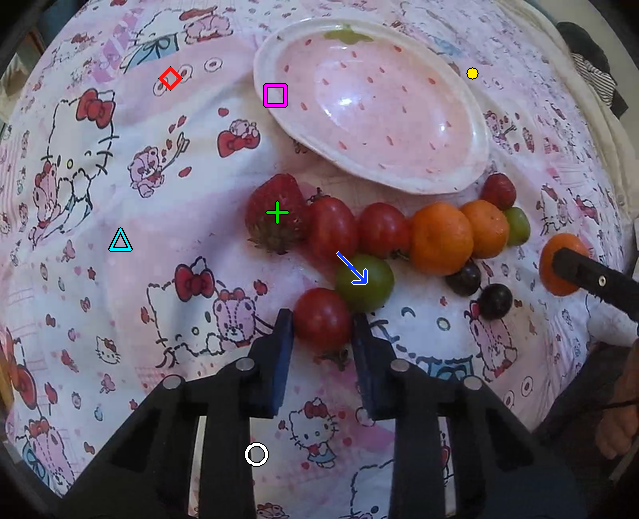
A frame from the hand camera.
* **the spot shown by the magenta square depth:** 128 mm.
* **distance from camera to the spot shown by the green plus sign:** 112 mm.
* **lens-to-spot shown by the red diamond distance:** 122 mm.
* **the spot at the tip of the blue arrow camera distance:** 121 mm.
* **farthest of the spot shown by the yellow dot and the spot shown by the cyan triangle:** The spot shown by the yellow dot.
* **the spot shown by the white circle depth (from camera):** 93 mm.
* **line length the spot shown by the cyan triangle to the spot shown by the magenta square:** 124 mm.
